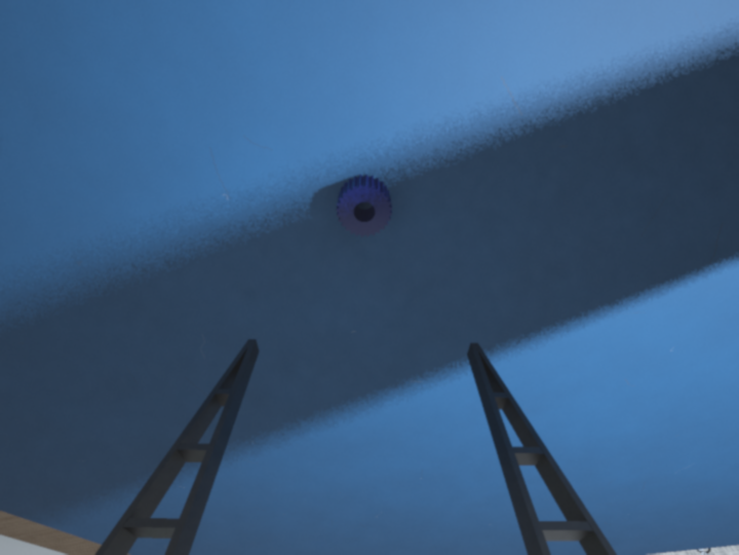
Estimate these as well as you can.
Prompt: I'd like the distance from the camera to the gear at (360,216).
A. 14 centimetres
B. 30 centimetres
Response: A. 14 centimetres

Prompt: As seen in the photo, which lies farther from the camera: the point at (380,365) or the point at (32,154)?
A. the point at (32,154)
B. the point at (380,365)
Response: B. the point at (380,365)

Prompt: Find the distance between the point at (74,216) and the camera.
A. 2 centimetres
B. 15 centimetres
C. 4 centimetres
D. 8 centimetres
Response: B. 15 centimetres

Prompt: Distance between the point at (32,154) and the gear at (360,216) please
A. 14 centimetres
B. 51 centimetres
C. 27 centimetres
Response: A. 14 centimetres

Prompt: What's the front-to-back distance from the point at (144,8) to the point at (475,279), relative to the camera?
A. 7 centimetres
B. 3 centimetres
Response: A. 7 centimetres

